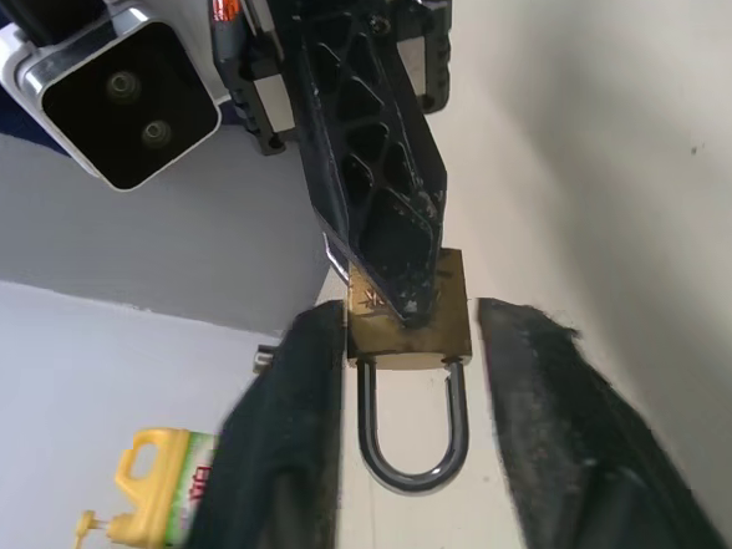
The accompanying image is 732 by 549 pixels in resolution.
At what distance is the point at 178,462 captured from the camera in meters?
0.565

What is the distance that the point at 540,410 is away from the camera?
6.8cm

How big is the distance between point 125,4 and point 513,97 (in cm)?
21.7

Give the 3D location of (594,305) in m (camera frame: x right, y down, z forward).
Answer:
(0.087, 0.012, 0.185)

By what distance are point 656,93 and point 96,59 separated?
0.183 metres

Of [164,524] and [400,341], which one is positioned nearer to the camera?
[400,341]

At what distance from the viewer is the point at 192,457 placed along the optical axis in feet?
1.880

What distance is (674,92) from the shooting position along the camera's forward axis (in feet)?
0.555

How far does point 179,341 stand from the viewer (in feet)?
2.615

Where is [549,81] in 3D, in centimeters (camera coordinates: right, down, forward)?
(9.4, -9.9, 24.9)

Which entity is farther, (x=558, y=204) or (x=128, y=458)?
(x=128, y=458)

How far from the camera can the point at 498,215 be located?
0.882 ft

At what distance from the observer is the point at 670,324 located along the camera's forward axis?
151 mm

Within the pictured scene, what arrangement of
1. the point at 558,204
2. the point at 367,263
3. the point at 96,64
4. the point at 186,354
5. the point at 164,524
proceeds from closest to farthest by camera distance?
the point at 367,263 < the point at 96,64 < the point at 558,204 < the point at 164,524 < the point at 186,354

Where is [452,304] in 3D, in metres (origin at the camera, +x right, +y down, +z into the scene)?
(0.018, 0.006, 0.105)

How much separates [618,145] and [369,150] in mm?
139

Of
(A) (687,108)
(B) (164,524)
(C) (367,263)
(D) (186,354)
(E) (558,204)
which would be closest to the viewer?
(C) (367,263)

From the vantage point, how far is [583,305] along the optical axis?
7.53 inches

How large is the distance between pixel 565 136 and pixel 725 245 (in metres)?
0.104

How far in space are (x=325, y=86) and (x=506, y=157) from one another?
0.648ft

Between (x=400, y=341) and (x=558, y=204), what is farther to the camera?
(x=558, y=204)

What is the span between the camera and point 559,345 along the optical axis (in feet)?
0.252
